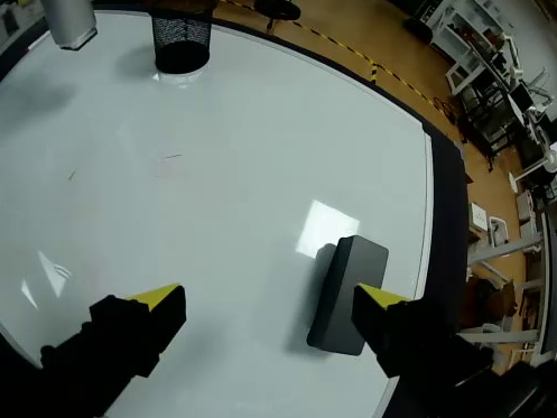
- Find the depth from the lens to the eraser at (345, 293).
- about 191 mm
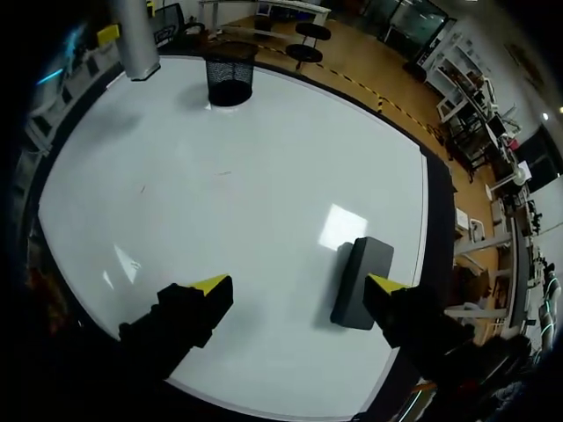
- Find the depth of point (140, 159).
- about 208 mm
